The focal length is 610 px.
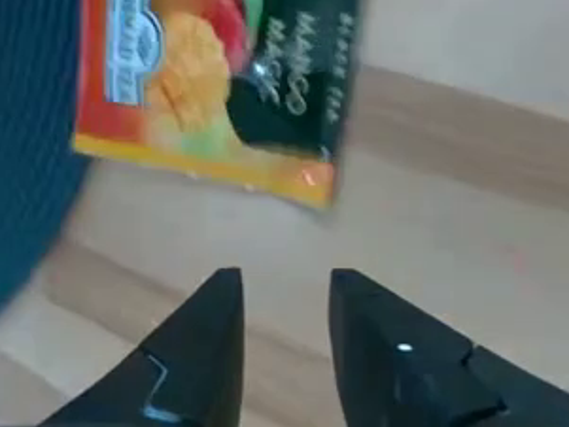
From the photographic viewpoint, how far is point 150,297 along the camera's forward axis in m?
0.18

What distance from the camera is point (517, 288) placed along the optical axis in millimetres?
135

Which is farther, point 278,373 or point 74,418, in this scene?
point 278,373

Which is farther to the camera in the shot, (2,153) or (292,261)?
(2,153)

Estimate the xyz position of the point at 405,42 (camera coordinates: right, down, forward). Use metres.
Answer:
(0.026, -0.037, 0.135)

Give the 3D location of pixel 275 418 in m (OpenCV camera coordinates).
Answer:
(-0.003, 0.055, 0.168)

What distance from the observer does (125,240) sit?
0.588 ft

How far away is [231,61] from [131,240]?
6.2cm

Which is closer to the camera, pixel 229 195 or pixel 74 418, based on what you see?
pixel 74 418

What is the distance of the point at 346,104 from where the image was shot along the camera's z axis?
143 mm

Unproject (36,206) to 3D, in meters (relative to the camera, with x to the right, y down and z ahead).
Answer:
(-0.078, -0.002, 0.189)

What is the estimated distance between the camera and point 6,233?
197 millimetres

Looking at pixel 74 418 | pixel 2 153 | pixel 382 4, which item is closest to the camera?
pixel 74 418

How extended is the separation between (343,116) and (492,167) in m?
0.04

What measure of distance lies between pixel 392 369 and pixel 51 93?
14.0 cm

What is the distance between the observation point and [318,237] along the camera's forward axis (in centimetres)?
15.2

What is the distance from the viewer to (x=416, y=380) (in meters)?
0.07

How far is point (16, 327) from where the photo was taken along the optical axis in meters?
0.21

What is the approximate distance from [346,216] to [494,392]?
0.08 metres

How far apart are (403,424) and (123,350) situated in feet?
0.43

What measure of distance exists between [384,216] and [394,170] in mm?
11

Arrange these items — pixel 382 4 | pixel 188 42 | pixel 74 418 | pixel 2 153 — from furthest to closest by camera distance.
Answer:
pixel 2 153
pixel 188 42
pixel 382 4
pixel 74 418

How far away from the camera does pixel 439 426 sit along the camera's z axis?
6.6 cm
